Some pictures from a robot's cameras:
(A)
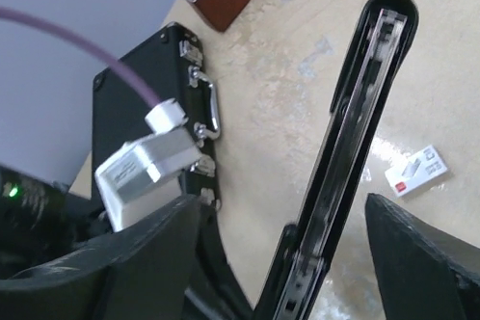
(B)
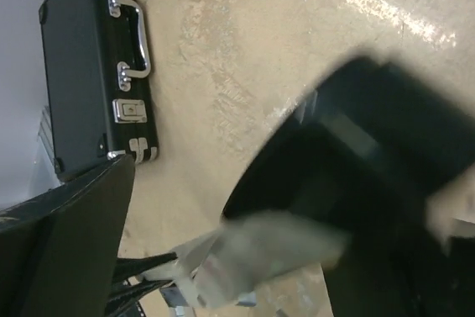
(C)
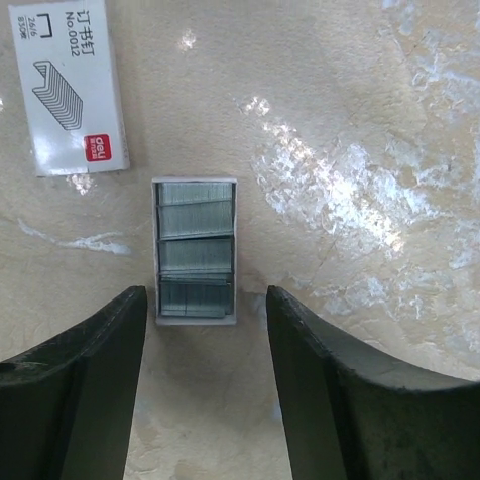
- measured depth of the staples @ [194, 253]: 154 mm
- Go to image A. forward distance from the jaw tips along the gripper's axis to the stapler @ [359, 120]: 49 mm
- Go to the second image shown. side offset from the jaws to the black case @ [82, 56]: 174 mm left
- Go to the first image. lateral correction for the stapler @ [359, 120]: right
